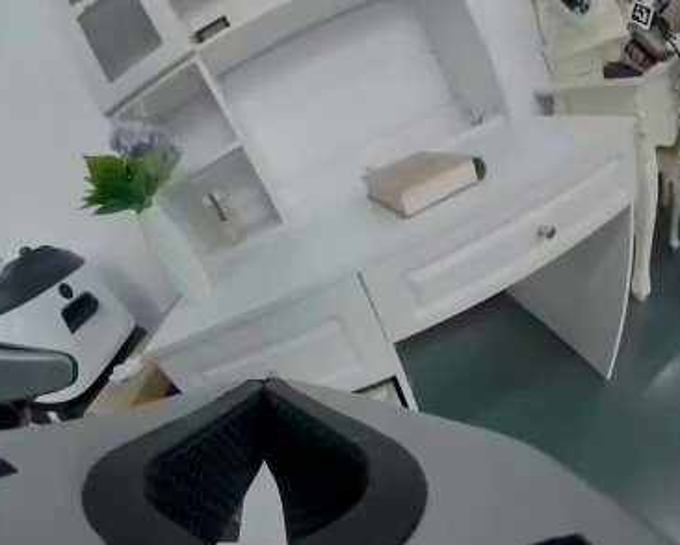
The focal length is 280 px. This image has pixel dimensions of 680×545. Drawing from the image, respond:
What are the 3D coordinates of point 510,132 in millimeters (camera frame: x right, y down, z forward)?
(415, -311, 592)

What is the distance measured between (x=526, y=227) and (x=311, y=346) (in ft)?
1.285

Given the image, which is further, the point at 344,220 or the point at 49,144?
the point at 49,144

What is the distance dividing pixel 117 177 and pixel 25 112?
3.145ft

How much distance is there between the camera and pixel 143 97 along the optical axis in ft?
1.643

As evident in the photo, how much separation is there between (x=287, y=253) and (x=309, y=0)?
2.095ft

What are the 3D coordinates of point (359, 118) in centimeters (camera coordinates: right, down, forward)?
(7.9, -49.1, 83.3)

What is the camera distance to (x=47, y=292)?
509mm

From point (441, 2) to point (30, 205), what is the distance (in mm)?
1671

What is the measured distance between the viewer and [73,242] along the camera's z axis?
801 mm

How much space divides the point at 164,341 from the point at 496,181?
2.021 feet

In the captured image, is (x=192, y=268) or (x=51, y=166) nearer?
(x=192, y=268)

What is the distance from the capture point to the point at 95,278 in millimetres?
723

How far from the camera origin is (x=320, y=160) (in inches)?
34.13

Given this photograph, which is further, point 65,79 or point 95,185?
point 65,79

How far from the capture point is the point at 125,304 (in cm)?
94.0

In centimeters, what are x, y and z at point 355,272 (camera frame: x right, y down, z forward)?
(2.3, 0.0, 40.5)

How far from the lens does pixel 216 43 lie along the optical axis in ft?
1.616

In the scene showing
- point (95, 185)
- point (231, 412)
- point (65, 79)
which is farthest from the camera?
point (65, 79)

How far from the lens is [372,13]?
27.47 inches

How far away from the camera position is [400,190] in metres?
0.438

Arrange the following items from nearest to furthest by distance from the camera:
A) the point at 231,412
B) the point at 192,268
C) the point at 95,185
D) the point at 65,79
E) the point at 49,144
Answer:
the point at 231,412, the point at 95,185, the point at 192,268, the point at 65,79, the point at 49,144

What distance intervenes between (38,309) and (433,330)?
1.401m
